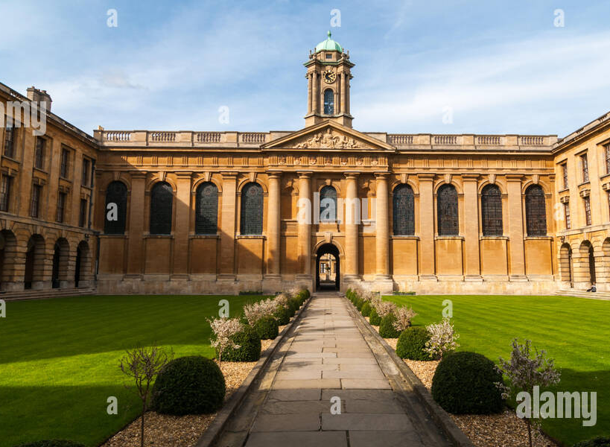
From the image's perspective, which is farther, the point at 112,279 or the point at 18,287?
the point at 112,279

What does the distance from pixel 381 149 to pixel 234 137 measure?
13624 mm

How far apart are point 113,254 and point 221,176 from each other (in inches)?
464

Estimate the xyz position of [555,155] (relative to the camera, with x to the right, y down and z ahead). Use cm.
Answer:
(2322, -627, 3795)

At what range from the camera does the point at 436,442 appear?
212 inches

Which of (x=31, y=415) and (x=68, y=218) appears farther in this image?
(x=68, y=218)

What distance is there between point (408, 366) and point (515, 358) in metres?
4.69

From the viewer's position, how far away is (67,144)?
117ft

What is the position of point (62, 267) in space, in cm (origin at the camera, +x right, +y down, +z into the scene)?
(-1905, 362, 3520)

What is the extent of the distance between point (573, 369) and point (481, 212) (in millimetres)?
31966

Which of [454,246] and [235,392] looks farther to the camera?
[454,246]

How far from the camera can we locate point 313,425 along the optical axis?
6071 millimetres

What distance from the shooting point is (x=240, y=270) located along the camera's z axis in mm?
38309

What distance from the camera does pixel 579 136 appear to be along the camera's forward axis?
33983 mm

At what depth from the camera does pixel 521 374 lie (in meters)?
4.92

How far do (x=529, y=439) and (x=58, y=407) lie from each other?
6810 mm

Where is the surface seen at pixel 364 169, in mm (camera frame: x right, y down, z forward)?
(5562, -4836, 38564)

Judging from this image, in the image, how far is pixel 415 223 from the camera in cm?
3865

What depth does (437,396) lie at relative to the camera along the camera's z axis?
6.65m

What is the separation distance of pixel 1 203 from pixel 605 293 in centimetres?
4223

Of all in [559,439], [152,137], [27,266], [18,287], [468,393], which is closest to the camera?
[559,439]

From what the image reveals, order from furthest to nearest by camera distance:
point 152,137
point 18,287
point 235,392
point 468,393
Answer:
point 152,137, point 18,287, point 235,392, point 468,393

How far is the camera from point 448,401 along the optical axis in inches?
253
